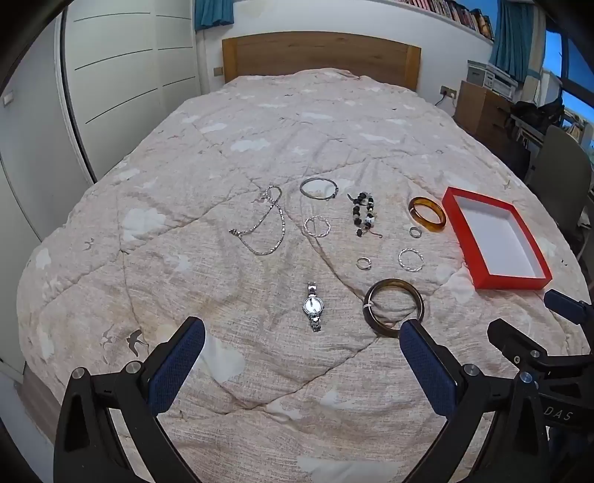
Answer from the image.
Question: Tell me the distance from the camera to the beige quilted bed seen at <223, 156>. Answer in centimetres. Number only.
Answer: 48.7

Question: How much deeper does the spot at pixel <357, 135> sit in the image than the empty red box seen at <495, 237>, in centimetres? Number only.
Answer: 26.4

Question: Estimate the real-world distance between the beige quilted bed seen at <223, 156> and the silver watch seen at <313, 307>. Answer in centimetres. Number only.
Answer: 42.2

Question: Does the silver watch seen at <313, 307> lie farther from the camera than the spot at pixel <170, 95>? (Y/N)
Answer: N

Question: how far the spot at pixel <170, 95> from the empty red box seen at <495, 237>
Answer in centimetres. Number only.
Answer: 183.0

Question: Could you estimate how far the spot at pixel <394, 82> is from the camera, in centimetres? Number only.
Answer: 130.9

Question: Distance of the spot at pixel <353, 412> from the lens, in centimetres? Number only.
Answer: 17.7

